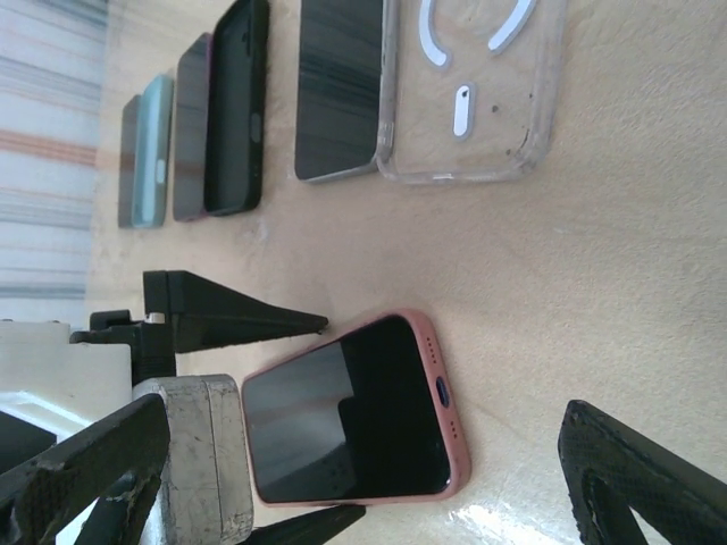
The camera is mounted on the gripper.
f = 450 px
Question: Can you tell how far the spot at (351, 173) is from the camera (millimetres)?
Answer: That's 218 millimetres.

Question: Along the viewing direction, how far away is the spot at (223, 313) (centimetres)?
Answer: About 17.7 centimetres.

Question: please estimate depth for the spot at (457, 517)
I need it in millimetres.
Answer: Its depth is about 167 millimetres.

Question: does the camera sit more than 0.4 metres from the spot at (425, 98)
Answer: No

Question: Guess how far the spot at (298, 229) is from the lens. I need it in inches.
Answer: 10.1 inches, roughly.

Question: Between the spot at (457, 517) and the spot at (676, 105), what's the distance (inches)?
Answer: That's roughly 6.1 inches.

